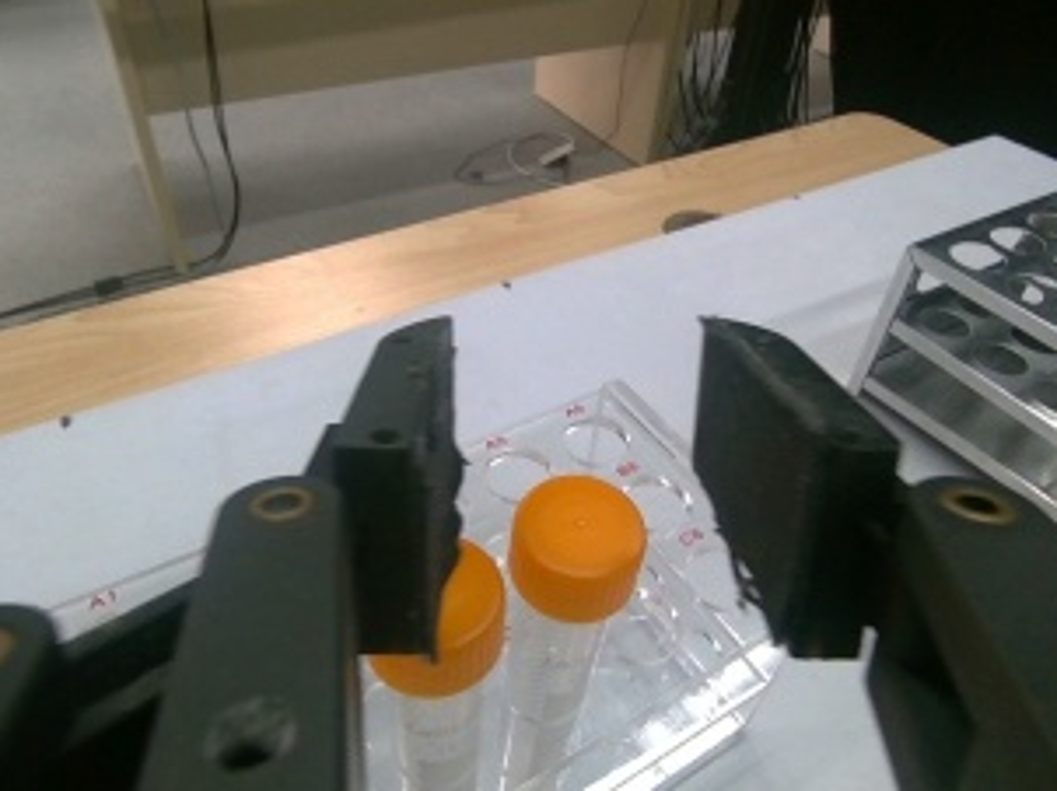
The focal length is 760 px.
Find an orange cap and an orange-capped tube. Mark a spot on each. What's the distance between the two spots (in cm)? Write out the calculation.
Orange cap: pixel (579, 526), depth ~ 11.6 cm
Orange-capped tube: pixel (435, 684), depth ~ 9.8 cm
Gap in the image plane ~ 2.7 cm
Depth gap = 11.6 - 9.8 = 1.8 cm
Distance = sqrt(gap in the image plane**2 + depth gap**2) = sqrt(2.7**2 + 1.8**2) = 3.2 cm
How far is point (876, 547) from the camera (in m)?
0.07
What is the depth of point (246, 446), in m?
0.29
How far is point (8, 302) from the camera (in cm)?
147.3
